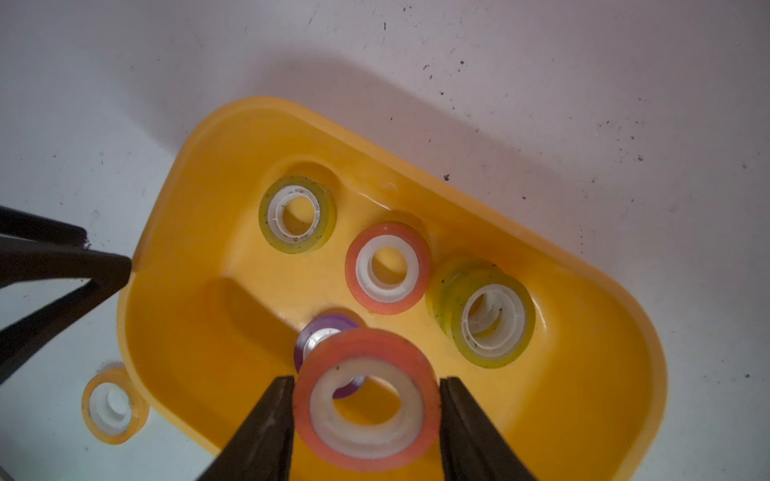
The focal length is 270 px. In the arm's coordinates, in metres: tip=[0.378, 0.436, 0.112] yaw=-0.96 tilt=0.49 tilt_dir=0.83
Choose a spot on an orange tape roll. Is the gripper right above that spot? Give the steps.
Orange tape roll: at (366, 341)
Where the gripper would land: (392, 320)
Error right in the image ≈ -0.002 m
Error up in the image ≈ 0.020 m (measured parallel to the ground, though from here the point appears below the landing spot)
Image right, in the arm's axes = (cos(yaw), sin(yaw)) = (cos(-0.96), sin(-0.96)) = (0.574, -0.819)
Image up, in the arm's axes = (-sin(yaw), cos(yaw)) = (0.819, 0.574)
Move = error right × image right + error up × image up = -0.002 × (0.574, -0.819) + 0.020 × (0.819, 0.574) = (0.015, 0.013) m
Target = tip + move = (0.378, 0.436) + (0.015, 0.013) = (0.393, 0.449) m
Distance to move = √(0.015² + 0.013²) = 0.01985 m
Lined up (within 0.02 m)? 0.01985 < 0.02, so yes
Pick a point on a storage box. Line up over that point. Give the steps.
Storage box: at (584, 375)
Where the gripper would land: (392, 320)
Error right in the image ≈ 0.104 m
Error up in the image ≈ -0.015 m
Image right, in the arm's axes = (cos(yaw), sin(yaw)) = (cos(-0.96), sin(-0.96)) = (0.574, -0.819)
Image up, in the arm's axes = (-sin(yaw), cos(yaw)) = (0.819, 0.574)
Move = error right × image right + error up × image up = 0.104 × (0.574, -0.819) + (-0.015) × (0.819, 0.574) = (0.047, -0.094) m
Target = tip + move = (0.378, 0.436) + (0.047, -0.094) = (0.425, 0.342) m
Distance to move = √(0.047² + (-0.094)²) = 0.105 m
Already lined up (within 0.02 m)? 0.105 ≥ 0.02, so no
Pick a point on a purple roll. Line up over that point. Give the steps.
Purple roll: at (321, 329)
Where the gripper would land: (392, 320)
Error right in the image ≈ -0.049 m
Error up in the image ≈ -0.006 m
Image right, in the arm's axes = (cos(yaw), sin(yaw)) = (cos(-0.96), sin(-0.96)) = (0.574, -0.819)
Image up, in the arm's axes = (-sin(yaw), cos(yaw)) = (0.819, 0.574)
Move = error right × image right + error up × image up = -0.049 × (0.574, -0.819) + (-0.006) × (0.819, 0.574) = (-0.033, 0.037) m
Target = tip + move = (0.378, 0.436) + (-0.033, 0.037) = (0.345, 0.473) m
Distance to move = √((-0.033)² + 0.037²) = 0.050 m
Already lined up (within 0.02 m)? 0.050 ≥ 0.02, so no
